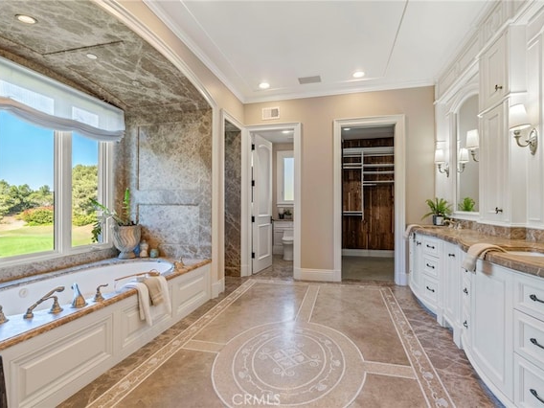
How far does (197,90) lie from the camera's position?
305cm

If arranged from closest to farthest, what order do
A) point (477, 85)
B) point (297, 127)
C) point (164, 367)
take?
point (164, 367), point (477, 85), point (297, 127)

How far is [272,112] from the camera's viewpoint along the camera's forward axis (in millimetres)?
4239

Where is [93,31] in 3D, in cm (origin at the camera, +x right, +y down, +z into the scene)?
(-143, -139, 214)

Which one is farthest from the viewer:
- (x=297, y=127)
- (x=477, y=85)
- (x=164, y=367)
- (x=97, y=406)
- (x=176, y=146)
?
(x=297, y=127)

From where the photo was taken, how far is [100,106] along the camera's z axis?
3206 mm

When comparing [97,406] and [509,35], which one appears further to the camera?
[509,35]

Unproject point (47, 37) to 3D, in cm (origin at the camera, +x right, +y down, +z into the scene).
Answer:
(-188, -140, 224)

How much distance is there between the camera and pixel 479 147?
2537mm

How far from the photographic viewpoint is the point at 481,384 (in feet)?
5.52

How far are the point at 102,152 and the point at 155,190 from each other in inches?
31.8

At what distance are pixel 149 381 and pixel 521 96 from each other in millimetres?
3469

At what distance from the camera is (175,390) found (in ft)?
5.58

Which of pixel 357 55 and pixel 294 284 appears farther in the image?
pixel 294 284

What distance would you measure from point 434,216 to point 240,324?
2779 mm

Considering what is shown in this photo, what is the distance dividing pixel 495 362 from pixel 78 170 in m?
4.15

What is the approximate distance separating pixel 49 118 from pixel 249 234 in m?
2.84

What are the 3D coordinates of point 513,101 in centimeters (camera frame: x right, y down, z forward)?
(192, -82, 200)

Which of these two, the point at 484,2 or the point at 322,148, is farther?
the point at 322,148

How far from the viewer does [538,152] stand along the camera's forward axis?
6.24ft

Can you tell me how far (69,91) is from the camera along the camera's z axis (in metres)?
2.84

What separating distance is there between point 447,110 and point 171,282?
157 inches

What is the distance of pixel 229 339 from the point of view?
2308 millimetres
